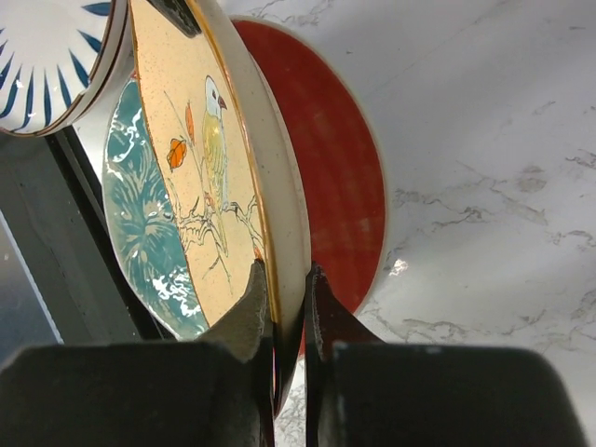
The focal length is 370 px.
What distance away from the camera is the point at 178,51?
0.515 ft

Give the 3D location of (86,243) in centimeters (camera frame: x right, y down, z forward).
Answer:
(-19.6, 1.8, 33.8)

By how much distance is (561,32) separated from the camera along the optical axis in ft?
0.531

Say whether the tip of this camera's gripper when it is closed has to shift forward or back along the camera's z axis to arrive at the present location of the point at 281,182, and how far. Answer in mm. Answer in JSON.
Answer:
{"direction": "back", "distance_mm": 50}

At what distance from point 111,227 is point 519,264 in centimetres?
27.3

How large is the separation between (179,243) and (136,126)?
90 mm

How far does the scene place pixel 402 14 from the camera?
0.189m

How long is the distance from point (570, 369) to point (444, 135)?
0.135 m

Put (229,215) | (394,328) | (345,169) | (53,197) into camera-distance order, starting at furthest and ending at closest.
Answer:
(53,197)
(394,328)
(345,169)
(229,215)

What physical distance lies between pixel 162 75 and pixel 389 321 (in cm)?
18.6

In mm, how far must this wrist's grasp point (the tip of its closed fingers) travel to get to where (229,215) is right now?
46

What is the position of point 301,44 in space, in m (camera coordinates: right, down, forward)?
(0.003, -0.092, 0.185)

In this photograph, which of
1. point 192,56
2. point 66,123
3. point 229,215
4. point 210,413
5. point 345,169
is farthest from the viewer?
point 66,123

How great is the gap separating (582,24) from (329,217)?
145 millimetres

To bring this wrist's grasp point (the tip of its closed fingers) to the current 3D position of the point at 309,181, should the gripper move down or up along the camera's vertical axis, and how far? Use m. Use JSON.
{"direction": "up", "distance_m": 0.046}

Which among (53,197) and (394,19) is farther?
(53,197)

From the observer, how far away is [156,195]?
27.1 cm

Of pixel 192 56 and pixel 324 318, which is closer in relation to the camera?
pixel 324 318

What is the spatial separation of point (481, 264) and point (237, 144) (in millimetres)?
141

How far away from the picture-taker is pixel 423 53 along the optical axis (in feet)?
0.616

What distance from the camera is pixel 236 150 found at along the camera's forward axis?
0.494 ft

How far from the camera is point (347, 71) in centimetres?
20.6

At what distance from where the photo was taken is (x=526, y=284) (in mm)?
185

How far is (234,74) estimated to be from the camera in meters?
0.096

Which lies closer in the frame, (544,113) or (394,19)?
(544,113)

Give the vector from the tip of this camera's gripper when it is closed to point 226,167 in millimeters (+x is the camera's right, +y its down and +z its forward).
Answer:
(-29, -46, 14)

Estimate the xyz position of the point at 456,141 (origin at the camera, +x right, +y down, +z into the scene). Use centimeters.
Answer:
(8.3, -4.3, 18.8)
